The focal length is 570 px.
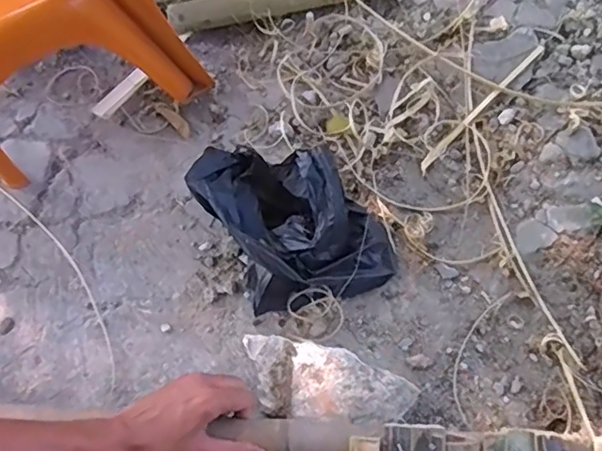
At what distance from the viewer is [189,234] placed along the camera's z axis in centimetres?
72.2

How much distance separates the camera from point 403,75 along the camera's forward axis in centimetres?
73.3

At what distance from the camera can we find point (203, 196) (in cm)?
62.6

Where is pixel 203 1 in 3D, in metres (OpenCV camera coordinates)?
(-0.137, -0.314, 0.801)

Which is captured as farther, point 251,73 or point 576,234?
point 251,73

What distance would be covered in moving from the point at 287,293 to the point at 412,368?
166 mm

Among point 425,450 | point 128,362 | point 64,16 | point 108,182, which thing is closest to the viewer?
point 425,450

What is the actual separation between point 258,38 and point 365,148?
0.228 m

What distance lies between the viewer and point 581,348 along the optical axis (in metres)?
0.647

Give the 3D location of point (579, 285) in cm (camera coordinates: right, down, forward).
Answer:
(32.1, 6.9, 66.0)

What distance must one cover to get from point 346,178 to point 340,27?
211 mm

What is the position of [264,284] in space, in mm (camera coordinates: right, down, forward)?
(-42, 68, 662)

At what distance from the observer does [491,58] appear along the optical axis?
2.341 feet

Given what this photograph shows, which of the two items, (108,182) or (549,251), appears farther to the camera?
(108,182)

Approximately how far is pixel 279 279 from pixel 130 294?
19.0cm

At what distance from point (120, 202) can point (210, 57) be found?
24.0 centimetres

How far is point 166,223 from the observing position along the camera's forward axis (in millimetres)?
734

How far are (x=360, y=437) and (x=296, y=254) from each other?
0.197 meters

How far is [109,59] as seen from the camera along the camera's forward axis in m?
0.808

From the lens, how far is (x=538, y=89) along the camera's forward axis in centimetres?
70.0

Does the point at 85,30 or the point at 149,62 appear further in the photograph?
the point at 149,62

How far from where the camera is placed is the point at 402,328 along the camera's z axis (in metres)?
0.664

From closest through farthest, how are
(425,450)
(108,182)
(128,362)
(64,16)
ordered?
(425,450)
(64,16)
(128,362)
(108,182)
